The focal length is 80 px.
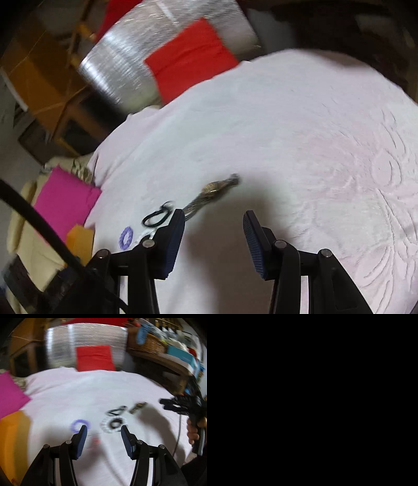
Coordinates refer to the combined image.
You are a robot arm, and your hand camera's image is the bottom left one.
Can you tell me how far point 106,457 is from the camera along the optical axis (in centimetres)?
16.2

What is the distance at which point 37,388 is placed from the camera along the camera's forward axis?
393 millimetres

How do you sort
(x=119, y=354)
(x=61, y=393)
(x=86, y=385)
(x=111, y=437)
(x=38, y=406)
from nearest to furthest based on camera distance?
1. (x=111, y=437)
2. (x=38, y=406)
3. (x=61, y=393)
4. (x=86, y=385)
5. (x=119, y=354)

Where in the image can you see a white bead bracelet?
(114, 424)

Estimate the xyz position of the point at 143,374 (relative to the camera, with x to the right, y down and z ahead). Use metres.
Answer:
(0.606, -0.482, 1.008)

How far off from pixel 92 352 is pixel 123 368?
51.8 centimetres

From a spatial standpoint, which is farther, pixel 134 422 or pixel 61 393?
pixel 61 393

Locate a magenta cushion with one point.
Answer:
[10,392]

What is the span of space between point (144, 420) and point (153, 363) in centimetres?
99.6

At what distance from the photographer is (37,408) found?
0.873ft

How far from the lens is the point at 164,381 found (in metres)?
0.714

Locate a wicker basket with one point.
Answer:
(152, 343)

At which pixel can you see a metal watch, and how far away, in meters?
(137, 406), 0.306 meters

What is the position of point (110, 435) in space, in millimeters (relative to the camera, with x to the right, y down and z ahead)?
(21, 79, 208)

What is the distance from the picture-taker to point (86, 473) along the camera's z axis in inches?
4.99

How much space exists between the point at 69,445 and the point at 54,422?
0.660 feet

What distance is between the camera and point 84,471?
0.131m

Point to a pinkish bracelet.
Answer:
(95, 440)

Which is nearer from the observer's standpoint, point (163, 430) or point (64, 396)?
point (163, 430)

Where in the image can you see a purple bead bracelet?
(80, 425)

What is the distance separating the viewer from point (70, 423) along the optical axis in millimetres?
231

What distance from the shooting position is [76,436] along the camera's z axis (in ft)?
0.280

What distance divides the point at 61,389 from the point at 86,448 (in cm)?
35.9
